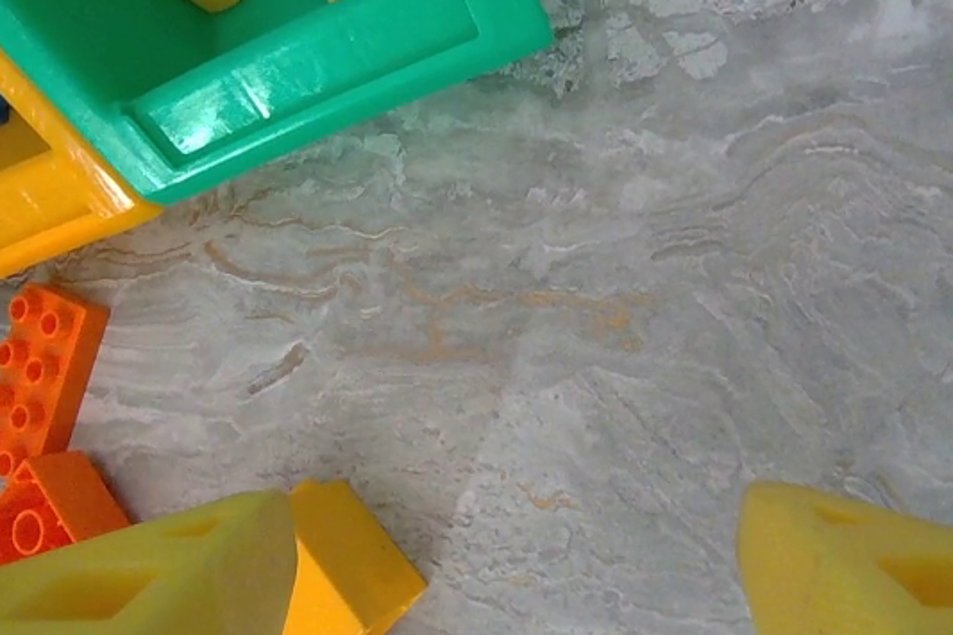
Input: If the orange brick @ (47, 355) were pushed sideways toward the image's middle, would it go right or left?
Output: Right
Input: Within the frame, could more equal-width items be lined up side by side to the right of the yellow-orange container @ (24, 192) than to its left?
Output: Yes
Input: For the quickest grab of the yellow-orange container @ (24, 192), should the gripper parked at the right or left edge of the picture be used?
Output: Left
